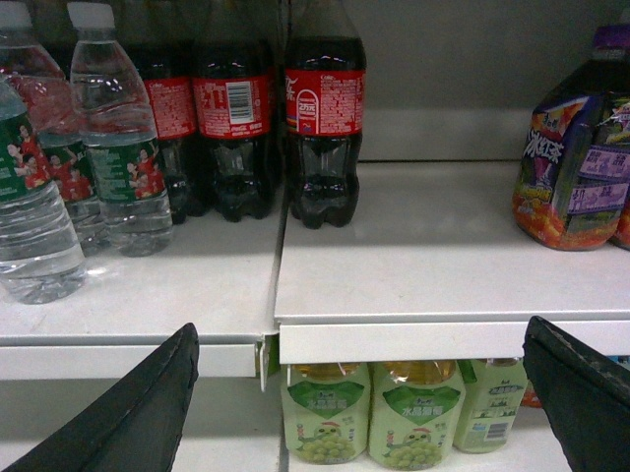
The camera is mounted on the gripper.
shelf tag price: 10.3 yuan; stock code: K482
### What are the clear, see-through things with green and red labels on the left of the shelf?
They are plastic bottles of water.

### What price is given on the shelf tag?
The shelf tag price is 10.3 yuan.

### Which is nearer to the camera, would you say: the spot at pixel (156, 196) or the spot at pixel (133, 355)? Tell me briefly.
The spot at pixel (133, 355), I think.

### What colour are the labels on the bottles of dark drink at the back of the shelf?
Red with white markings

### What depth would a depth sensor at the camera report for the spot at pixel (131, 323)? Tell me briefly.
0.31m from the camera.

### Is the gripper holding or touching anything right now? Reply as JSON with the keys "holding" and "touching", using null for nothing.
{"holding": null, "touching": null}

